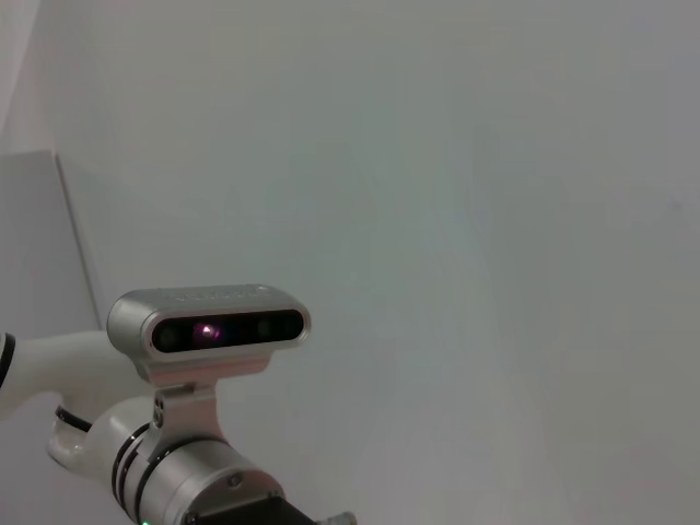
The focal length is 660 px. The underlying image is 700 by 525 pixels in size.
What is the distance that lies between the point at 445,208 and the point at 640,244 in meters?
0.193

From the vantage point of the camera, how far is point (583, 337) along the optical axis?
0.584 metres

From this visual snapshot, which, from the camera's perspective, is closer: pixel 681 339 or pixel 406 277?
pixel 681 339

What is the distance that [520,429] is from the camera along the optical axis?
0.651 meters

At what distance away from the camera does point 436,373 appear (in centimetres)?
72.0

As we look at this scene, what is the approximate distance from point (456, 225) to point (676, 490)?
11.73 inches

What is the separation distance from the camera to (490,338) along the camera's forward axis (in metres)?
0.658

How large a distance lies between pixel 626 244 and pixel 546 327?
11.0 centimetres

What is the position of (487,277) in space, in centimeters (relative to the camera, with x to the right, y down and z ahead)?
(12.7, 1.3, 64.7)

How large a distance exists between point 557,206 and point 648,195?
77mm

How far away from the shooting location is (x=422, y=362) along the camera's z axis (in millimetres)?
733

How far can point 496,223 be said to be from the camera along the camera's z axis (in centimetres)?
62.5

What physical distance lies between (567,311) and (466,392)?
15.5 cm

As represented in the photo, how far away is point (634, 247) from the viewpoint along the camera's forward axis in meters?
0.537

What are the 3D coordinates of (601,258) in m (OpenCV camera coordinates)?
(0.204, -0.005, 0.559)

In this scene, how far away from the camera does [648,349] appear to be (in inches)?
21.55

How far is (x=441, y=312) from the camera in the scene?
2.291 ft

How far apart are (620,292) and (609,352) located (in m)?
0.055

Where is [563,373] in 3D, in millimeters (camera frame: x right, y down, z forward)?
(187, 99, 605)
